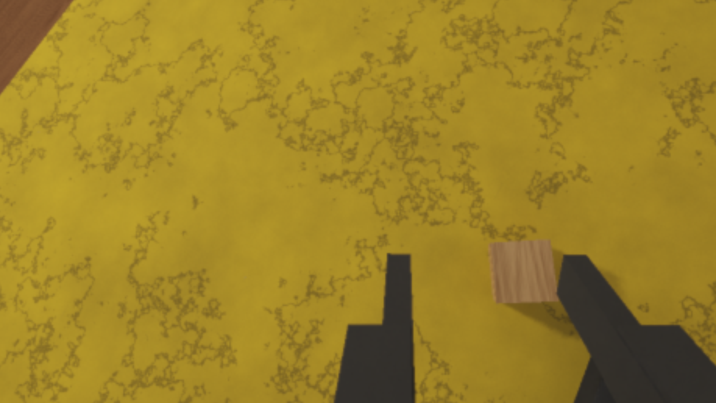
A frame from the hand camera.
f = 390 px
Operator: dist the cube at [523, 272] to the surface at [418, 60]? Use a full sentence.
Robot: The segment joining the cube at [523, 272] and the surface at [418, 60] has a length of 183mm.
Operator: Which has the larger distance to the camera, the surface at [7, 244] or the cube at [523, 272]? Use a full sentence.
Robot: As for the surface at [7, 244] and the cube at [523, 272], the farther away is the surface at [7, 244].
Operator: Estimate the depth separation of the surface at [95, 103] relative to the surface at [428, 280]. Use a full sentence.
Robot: The additional distance from the camera to the surface at [95, 103], beyond the surface at [428, 280], is 108mm.
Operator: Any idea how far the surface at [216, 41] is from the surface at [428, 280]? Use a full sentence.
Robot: From the surface at [216, 41] to the surface at [428, 280] it is 280mm.
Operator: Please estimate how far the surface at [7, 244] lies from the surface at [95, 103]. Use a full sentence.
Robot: In the real scene, the surface at [7, 244] and the surface at [95, 103] are separated by 138mm, point to point.
